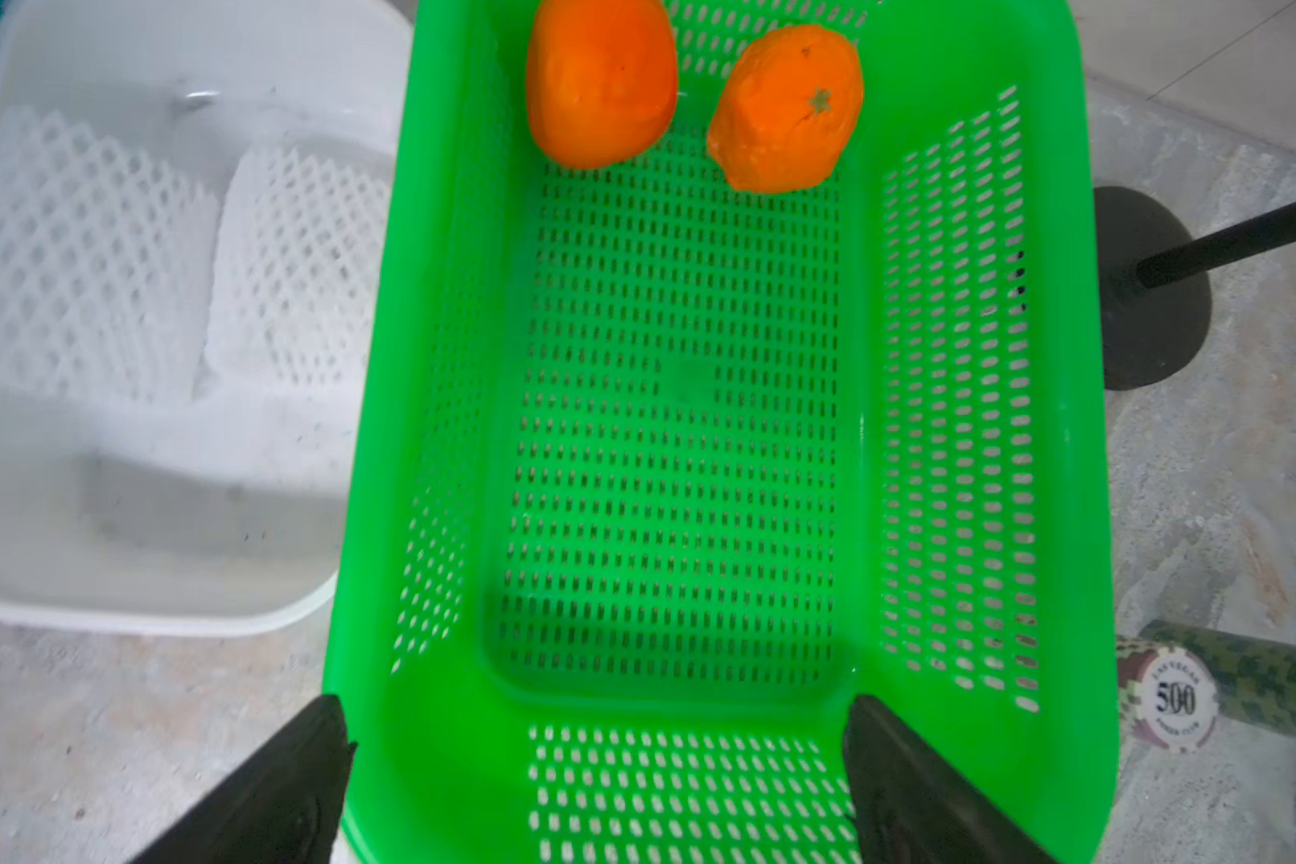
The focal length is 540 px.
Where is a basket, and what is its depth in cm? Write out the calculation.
Location: (423, 367)
Opposite edges: (368, 381), (1101, 381)
Size in the image = 1101 - 368 = 733 px
True size ≈ 26.8 cm
Depth = focal length * true size / size in the image = 540 * 26.8 / 733 = 19.7 cm
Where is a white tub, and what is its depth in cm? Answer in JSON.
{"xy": [88, 552], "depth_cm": 23.6}
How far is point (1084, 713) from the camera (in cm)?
19.0
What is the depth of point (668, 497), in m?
0.28
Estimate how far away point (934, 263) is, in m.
0.27
